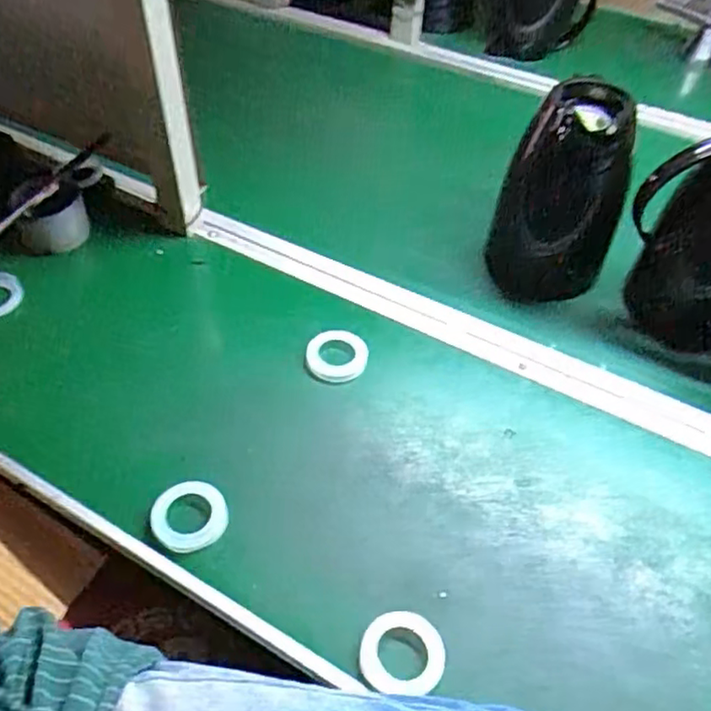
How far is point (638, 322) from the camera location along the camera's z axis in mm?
726

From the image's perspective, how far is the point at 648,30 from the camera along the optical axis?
124.7cm

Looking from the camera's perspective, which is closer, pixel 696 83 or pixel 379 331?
pixel 379 331

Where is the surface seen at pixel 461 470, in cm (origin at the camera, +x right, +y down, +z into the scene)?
(9.3, 10.0, 57.9)

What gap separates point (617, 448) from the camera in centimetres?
61.9

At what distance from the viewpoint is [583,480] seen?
57.9 centimetres

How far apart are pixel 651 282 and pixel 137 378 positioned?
54.2cm

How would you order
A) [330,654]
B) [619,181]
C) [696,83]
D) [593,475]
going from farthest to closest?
[696,83] > [619,181] > [593,475] > [330,654]

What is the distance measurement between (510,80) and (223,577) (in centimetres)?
95.5

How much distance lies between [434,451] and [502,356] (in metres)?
0.140

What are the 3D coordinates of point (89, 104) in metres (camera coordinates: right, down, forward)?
(-0.302, -0.285, 0.741)

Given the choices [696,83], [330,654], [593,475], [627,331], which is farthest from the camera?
[696,83]

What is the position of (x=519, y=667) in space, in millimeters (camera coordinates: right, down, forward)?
(118, 224, 476)

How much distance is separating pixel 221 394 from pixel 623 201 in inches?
17.39

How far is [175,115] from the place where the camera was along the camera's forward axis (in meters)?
0.622

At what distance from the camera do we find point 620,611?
0.506m

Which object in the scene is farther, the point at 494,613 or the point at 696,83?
the point at 696,83

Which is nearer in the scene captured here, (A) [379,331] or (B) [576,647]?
(B) [576,647]

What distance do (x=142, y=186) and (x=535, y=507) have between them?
598 millimetres

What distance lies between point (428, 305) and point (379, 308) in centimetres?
5.2

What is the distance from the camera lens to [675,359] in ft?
2.355

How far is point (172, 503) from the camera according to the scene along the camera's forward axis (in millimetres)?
541

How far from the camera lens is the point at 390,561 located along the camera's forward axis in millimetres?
523
